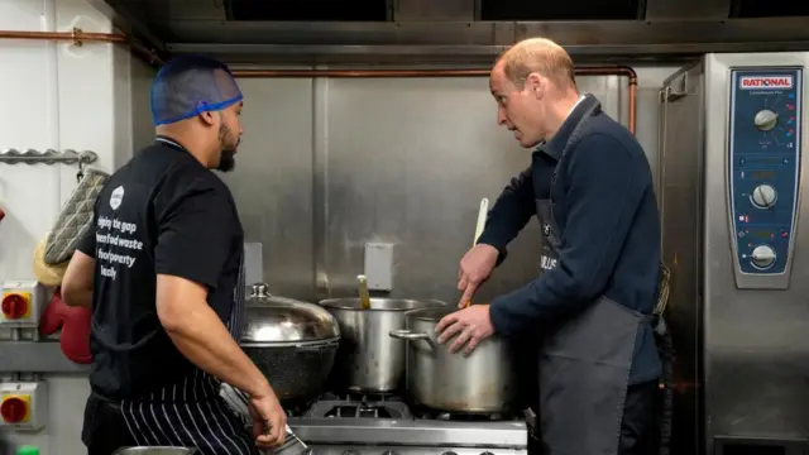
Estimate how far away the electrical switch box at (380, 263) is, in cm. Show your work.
Edge pixels: (378, 242), (377, 290)
Real span ≈ 15.1 cm
Span in pixels = sqrt((378 - 377)^2 + (290 - 242)^2) = 48 px
Focal length ≈ 740 px
Depth = focal length * real span / span in pixels = 740 * 15.1 / 48 = 232.8 cm
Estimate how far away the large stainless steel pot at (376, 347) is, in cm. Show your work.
Edge pixels: (318, 304), (444, 304)
Real span ≈ 30.4 cm
Span in pixels = 444 - 318 = 126 px
Depth = focal length * real span / span in pixels = 740 * 30.4 / 126 = 178.5 cm
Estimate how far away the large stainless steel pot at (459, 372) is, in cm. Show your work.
Edge pixels: (406, 360), (514, 360)
Real span ≈ 23.6 cm
Span in pixels = 514 - 406 = 108 px
Depth = focal length * real span / span in pixels = 740 * 23.6 / 108 = 161.7 cm
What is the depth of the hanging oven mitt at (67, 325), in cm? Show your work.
Edge pixels: (58, 289), (89, 363)
Real span ≈ 19.3 cm
Span in pixels = sqrt((89 - 58)^2 + (363 - 289)^2) = 80 px
Depth = focal length * real span / span in pixels = 740 * 19.3 / 80 = 178.5 cm
